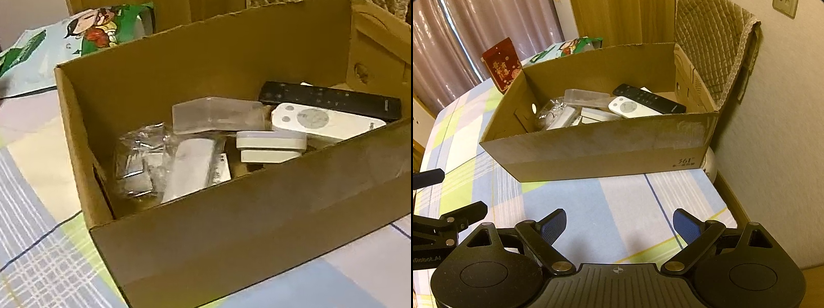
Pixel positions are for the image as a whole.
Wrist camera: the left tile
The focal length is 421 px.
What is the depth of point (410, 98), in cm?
38.1
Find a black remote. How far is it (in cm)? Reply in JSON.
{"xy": [329, 99], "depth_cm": 40.6}
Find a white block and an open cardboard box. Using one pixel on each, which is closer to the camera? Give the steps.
White block: pixel (269, 145), depth: about 35.3 cm
Open cardboard box: pixel (267, 236), depth: about 28.3 cm
Depths: 28.3 < 35.3
Closer: open cardboard box
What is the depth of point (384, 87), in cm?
41.5
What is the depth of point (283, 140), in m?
0.351
